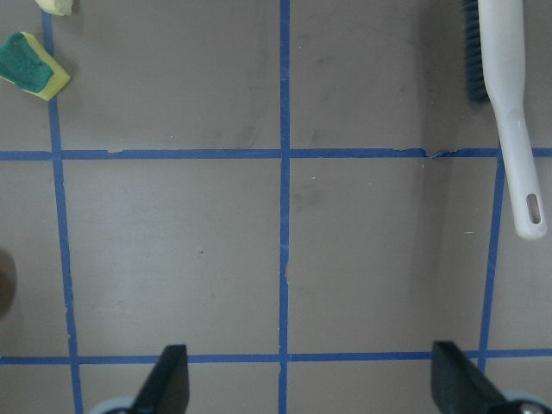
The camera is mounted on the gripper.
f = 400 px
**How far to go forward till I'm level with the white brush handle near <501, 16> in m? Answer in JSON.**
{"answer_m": 0.221}

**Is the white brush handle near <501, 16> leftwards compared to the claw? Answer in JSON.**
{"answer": false}

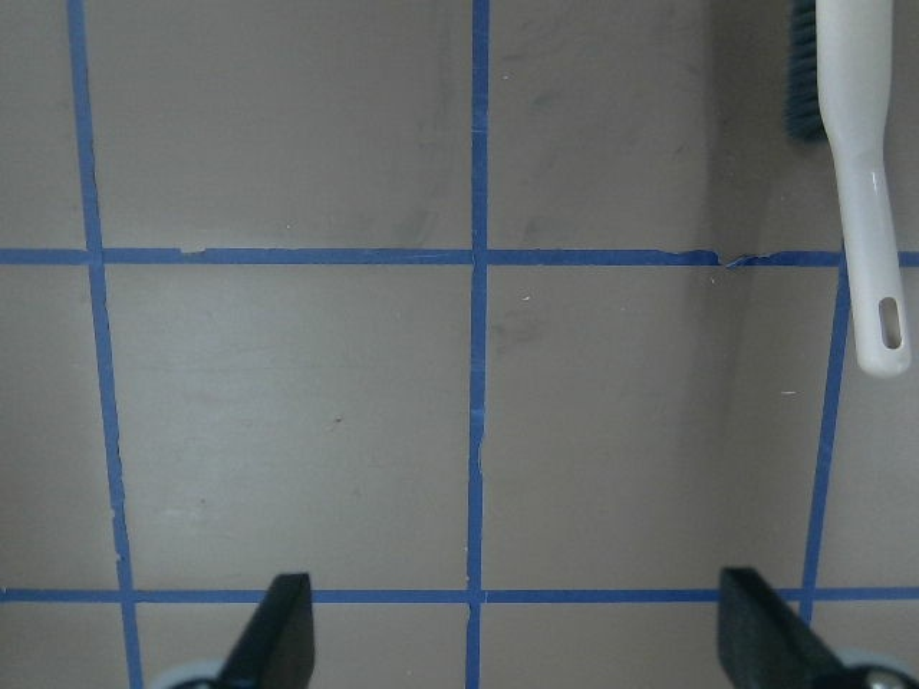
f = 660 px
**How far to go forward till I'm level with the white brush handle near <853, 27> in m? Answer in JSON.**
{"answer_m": 0.209}

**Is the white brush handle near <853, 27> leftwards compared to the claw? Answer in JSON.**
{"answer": false}

